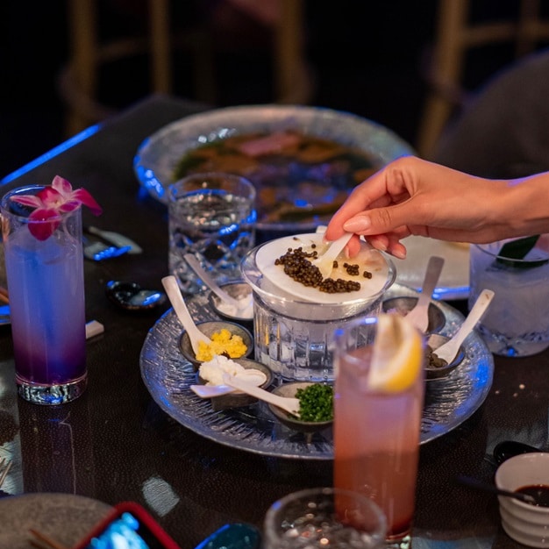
camera to the large oval platter located at (x=259, y=416) distance pls
No need to be exact. Use a full sentence.
Answer: The range from the camera to the large oval platter located at (x=259, y=416) is 113 cm.
Any idea how far the large oval platter located at (x=259, y=416) is from the small white bowl located at (x=539, y=516)? No need to be exact. Use a full sentence.
Answer: Taking depth into account, the large oval platter located at (x=259, y=416) and the small white bowl located at (x=539, y=516) are 23 cm apart.
Depth-wise, which is further back, the plated food located at (x=274, y=157) or the small white bowl located at (x=539, y=516)? Use a full sentence.
Answer: Of the plated food located at (x=274, y=157) and the small white bowl located at (x=539, y=516), the one with the larger depth is the plated food.
